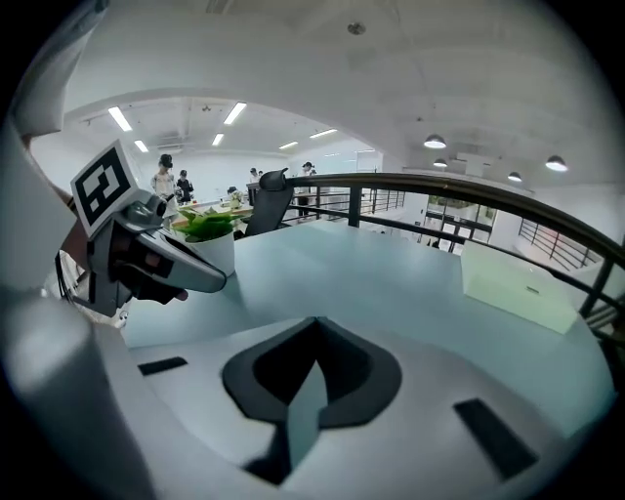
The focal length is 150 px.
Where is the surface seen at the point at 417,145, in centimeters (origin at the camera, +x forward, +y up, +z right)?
(446.9, 399.9, 397.4)

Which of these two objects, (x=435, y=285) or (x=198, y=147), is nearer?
(x=435, y=285)

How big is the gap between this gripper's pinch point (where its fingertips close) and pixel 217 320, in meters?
0.19

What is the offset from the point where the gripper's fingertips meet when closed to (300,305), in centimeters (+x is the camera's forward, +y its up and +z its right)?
(13.5, -5.0, -2.2)

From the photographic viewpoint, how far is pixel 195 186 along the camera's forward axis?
459.3cm

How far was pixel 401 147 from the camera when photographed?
4544 mm

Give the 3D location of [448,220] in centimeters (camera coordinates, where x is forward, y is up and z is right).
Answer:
(549.9, 120.2, 618.8)

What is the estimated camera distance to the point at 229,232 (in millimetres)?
295

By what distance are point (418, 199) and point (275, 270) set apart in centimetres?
774.3

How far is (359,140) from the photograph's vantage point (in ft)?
10.32

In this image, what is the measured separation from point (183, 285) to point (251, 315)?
0.427ft

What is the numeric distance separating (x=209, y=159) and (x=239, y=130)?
1703mm

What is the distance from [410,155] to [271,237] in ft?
23.68

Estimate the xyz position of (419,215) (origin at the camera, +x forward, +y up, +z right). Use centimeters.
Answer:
(616.2, 146.3, 491.1)

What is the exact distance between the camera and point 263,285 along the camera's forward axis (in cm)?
28.5

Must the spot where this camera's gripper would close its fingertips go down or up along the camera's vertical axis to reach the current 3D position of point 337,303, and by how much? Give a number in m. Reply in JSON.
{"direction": "down", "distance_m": 0.049}

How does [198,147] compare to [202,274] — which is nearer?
[202,274]

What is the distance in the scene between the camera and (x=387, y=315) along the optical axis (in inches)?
8.52

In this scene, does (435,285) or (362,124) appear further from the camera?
(362,124)

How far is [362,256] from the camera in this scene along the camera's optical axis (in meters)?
0.42

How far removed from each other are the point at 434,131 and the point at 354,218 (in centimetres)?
562.3

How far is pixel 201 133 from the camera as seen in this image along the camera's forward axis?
361.5cm

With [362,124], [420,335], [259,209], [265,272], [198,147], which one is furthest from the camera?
[198,147]

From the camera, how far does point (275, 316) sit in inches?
8.47

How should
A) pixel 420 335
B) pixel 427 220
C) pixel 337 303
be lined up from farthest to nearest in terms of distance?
pixel 427 220 > pixel 337 303 > pixel 420 335

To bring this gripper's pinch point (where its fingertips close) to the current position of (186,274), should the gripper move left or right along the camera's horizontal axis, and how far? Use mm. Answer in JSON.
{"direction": "left", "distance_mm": 114}

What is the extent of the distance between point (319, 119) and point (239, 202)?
2.12 meters
